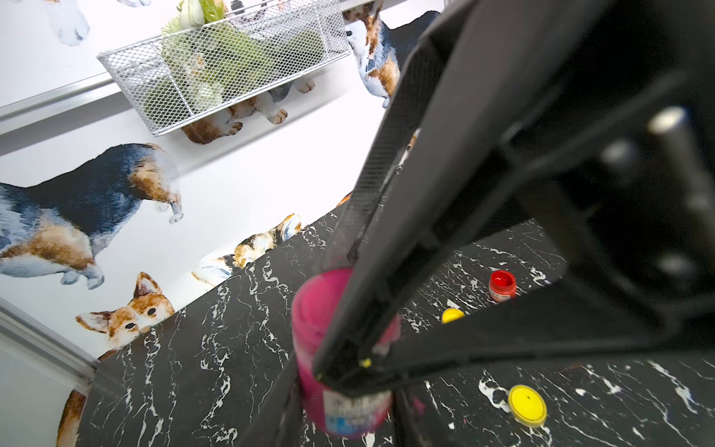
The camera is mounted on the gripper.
need width of the yellow lid seen at [527, 404]
(in centimeters) No need to be exact. Leave out the unit.
3
Of the yellow lid seen at [527, 404] and the red-lidded jar seen at [502, 281], which has the smaller depth?
yellow lid
